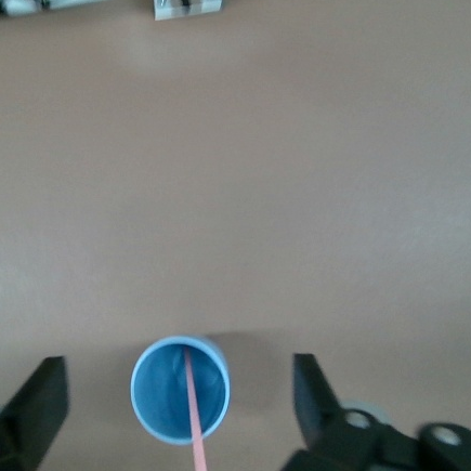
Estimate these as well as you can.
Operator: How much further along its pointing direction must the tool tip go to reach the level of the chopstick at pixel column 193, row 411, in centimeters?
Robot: 15.8
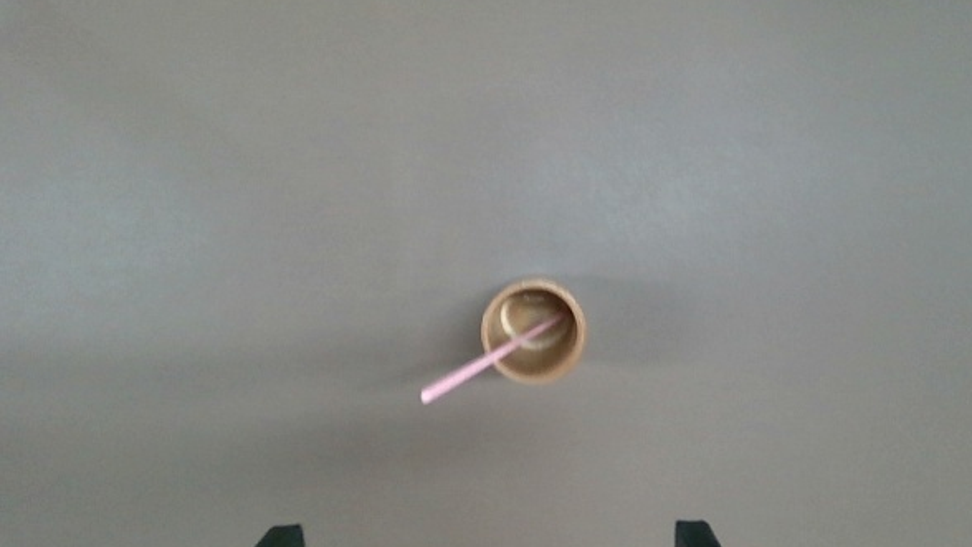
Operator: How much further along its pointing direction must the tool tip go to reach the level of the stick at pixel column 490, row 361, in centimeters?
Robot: 33.6
